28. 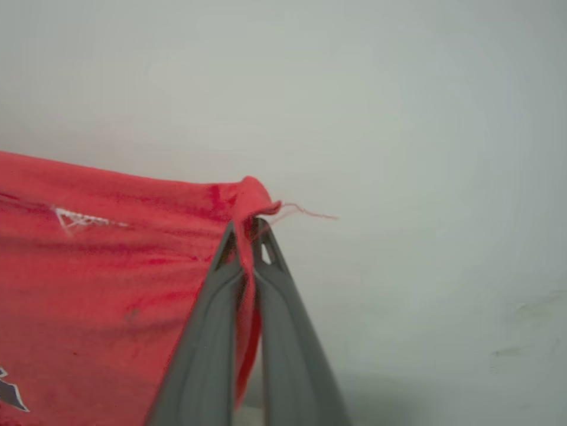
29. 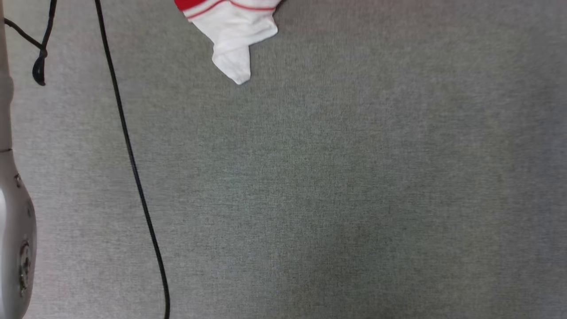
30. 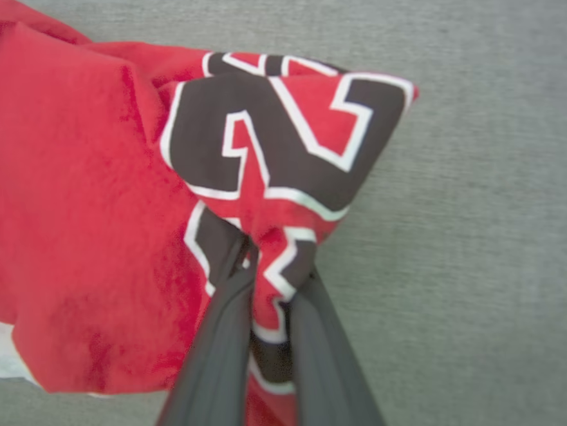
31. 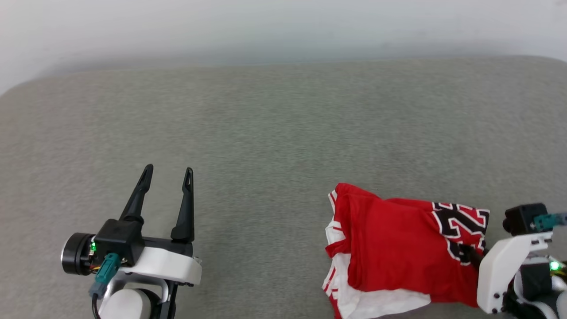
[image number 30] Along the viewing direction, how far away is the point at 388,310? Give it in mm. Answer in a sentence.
The point at 388,310 appears at a camera distance of 131mm.
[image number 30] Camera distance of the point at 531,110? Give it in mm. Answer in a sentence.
The distance between the lens and the point at 531,110 is 134mm.
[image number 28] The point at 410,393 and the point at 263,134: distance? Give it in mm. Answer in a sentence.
The distance separating the point at 410,393 and the point at 263,134 is roughly 463mm.
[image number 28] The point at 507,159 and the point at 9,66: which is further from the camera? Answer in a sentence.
Comparing how far the point at 507,159 and the point at 9,66 are from the camera, the farther is the point at 507,159.
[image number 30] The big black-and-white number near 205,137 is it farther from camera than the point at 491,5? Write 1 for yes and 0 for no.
0
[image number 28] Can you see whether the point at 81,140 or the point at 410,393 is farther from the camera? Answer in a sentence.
Between the point at 81,140 and the point at 410,393, the greater distance from the camera belongs to the point at 410,393.
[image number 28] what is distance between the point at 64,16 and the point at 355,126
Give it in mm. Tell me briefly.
Straight-line distance, the point at 64,16 to the point at 355,126: 257mm.
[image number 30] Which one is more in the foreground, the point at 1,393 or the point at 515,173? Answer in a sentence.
Checking the point at 1,393 against the point at 515,173, the one with less depth is the point at 515,173.
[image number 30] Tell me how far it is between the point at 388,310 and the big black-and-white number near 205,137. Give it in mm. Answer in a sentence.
Measured point to point, the point at 388,310 and the big black-and-white number near 205,137 are 98mm apart.
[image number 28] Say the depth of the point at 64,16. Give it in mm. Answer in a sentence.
The point at 64,16 has a depth from the camera of 202mm.
